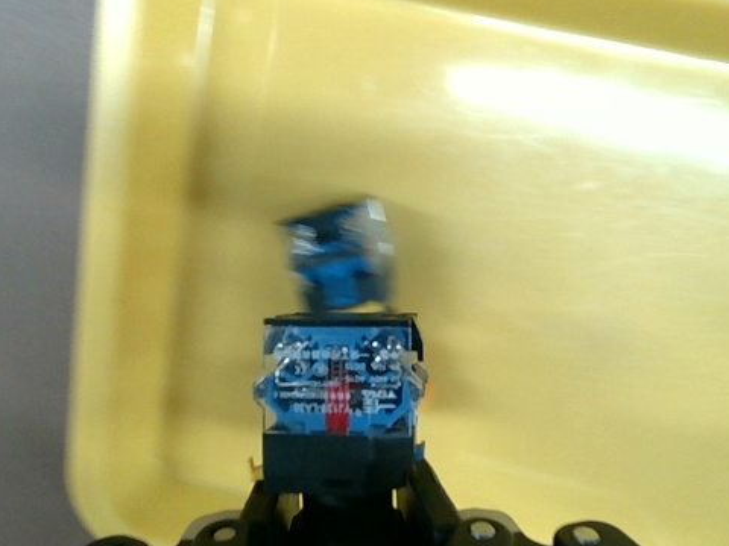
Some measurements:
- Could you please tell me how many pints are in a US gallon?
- Eight pints.
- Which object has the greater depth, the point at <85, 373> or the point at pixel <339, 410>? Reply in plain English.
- Probably the point at <85, 373>.
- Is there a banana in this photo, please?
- No, there isn't.
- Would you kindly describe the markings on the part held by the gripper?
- It has pale printed lettering and a red stripe on its blue face.
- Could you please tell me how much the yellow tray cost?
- Sorry, the photo can't show that.
